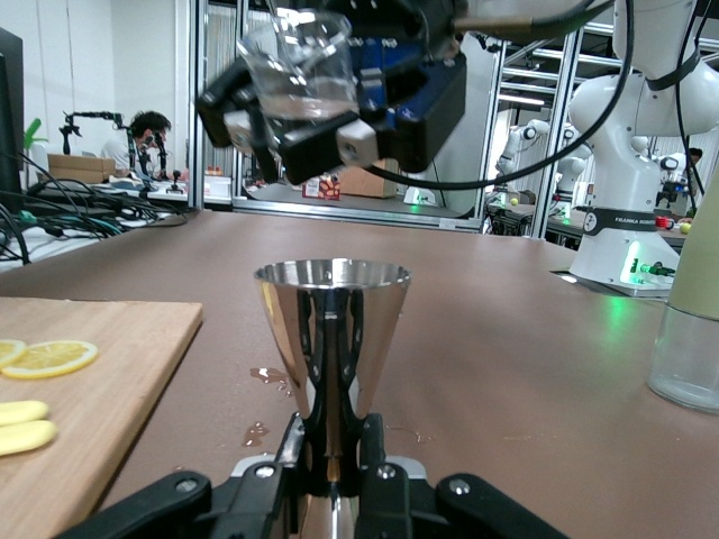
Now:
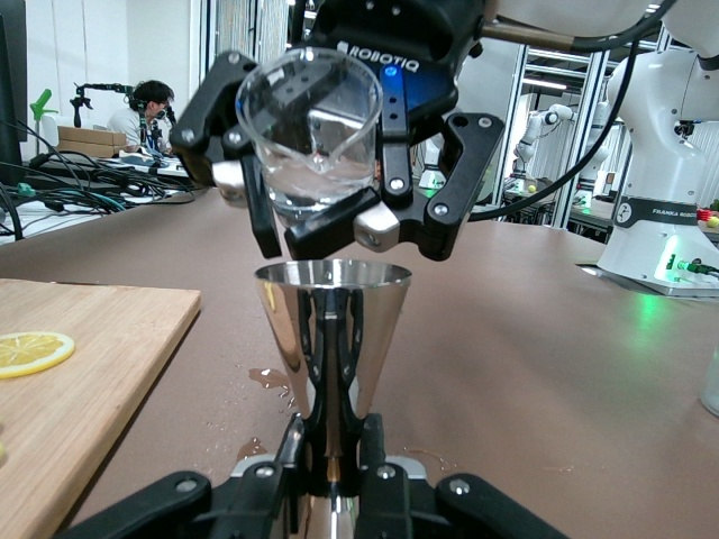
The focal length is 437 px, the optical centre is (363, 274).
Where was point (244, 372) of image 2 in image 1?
[245, 371]
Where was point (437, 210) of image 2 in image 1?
moved
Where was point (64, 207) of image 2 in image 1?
[63, 232]
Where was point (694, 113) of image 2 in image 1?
[647, 131]
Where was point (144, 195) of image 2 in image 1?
[138, 219]
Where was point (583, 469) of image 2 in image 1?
[538, 438]
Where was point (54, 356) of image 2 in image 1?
[82, 359]
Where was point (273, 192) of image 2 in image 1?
moved
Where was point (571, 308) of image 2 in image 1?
[541, 310]
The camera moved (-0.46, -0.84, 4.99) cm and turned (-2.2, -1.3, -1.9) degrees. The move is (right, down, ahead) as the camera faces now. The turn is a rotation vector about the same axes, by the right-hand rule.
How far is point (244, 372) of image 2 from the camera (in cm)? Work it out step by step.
In image 1: (245, 371)
Lens distortion: small
Corrected for the turn = (245, 371) rotated by (2.2, 1.3, 1.9) degrees = (254, 349)
Shift in y = 349 − 372 = -23 px
Pixels from centre = 349 − 274 = 75 px
Depth = (focal length × move down − pixels from centre × move ahead) ÷ shift = (437 × (-0.84) − 75 × 4.99) ÷ (-23) = (-367.08 − 374.25) ÷ (-23) = -741.33 ÷ (-23) = 32.2 cm
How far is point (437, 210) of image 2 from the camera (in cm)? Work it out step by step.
In image 1: it moved, so can't triangulate
Depth ≈ 19.0 cm
